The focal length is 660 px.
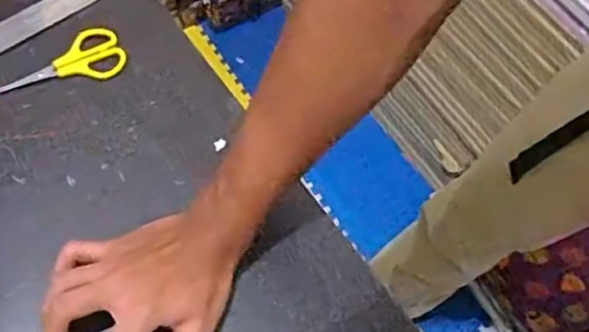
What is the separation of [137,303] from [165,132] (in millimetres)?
162

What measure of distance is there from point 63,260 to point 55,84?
0.172 meters

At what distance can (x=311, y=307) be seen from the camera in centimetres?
53.7

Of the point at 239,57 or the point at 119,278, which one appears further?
the point at 239,57

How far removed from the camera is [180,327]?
0.467 m

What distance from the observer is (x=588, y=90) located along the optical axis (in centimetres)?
62.5

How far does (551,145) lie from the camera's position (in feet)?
2.123

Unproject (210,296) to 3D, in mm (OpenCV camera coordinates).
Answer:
(-62, 93, 475)

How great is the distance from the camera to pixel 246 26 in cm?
145.8

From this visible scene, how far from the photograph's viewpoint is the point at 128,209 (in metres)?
0.540

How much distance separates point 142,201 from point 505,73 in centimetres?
70.7

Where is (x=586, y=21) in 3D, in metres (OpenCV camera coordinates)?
(0.379, -0.192, 0.921)

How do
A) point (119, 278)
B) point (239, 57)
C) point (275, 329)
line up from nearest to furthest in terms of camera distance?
1. point (119, 278)
2. point (275, 329)
3. point (239, 57)

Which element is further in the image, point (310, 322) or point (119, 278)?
point (310, 322)

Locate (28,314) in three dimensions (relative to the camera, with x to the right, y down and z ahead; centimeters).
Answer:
(-20.0, 11.2, 48.3)

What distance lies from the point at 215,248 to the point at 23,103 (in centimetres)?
22.6

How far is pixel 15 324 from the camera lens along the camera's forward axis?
479mm

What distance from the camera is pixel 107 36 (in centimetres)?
59.0

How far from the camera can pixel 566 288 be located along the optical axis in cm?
113.0

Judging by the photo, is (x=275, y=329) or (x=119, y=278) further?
(x=275, y=329)

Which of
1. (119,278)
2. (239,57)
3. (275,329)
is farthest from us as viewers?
(239,57)

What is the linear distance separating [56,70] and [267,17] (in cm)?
94.9
